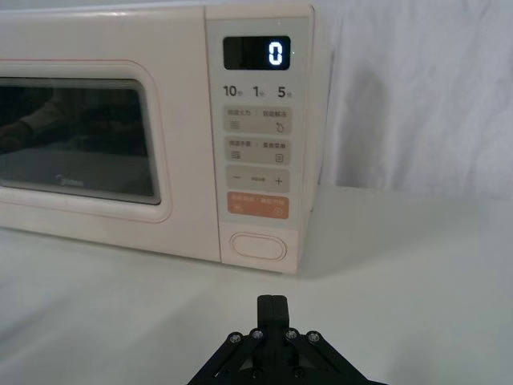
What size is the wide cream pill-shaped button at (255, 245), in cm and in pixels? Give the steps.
Actual size: about 5.7 cm
Edges: (230, 241), (286, 250)
Size in pixels = sqrt((286 - 230)^2 + (250 - 241)^2) = 57 px
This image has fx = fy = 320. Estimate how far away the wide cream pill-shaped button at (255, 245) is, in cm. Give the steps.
Distance = focal length * actual size / size in pixels = 320 * 5.7 / 57 = 32.0 cm
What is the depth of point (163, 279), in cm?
33.2
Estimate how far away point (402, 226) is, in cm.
42.7
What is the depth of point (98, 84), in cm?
28.3
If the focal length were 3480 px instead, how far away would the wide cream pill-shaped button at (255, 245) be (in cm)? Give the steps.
Distance = focal length * actual size / size in pixels = 3480 * 5.7 / 57 = 348.0 cm
